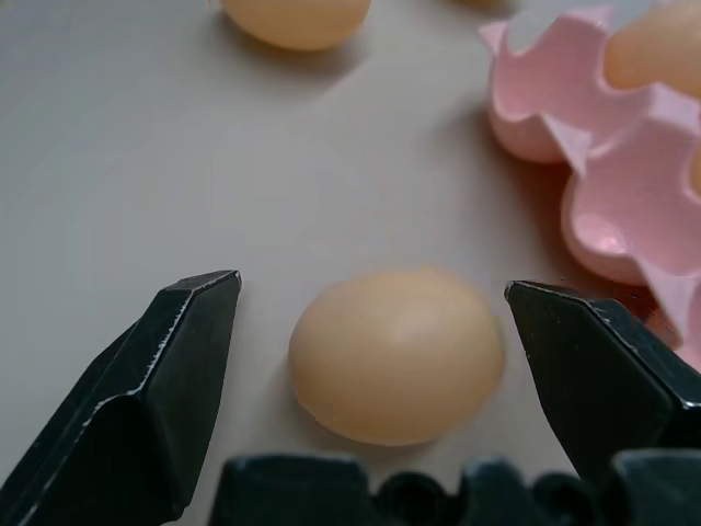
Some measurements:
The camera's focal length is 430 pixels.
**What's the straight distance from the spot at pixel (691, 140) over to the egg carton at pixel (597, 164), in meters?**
Approx. 0.027 meters.

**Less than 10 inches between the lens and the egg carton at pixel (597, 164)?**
Yes.

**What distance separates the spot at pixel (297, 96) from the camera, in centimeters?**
Approx. 14.5 centimeters.

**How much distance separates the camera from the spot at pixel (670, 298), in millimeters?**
Approx. 105 millimeters.

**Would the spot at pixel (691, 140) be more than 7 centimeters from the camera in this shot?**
Yes.

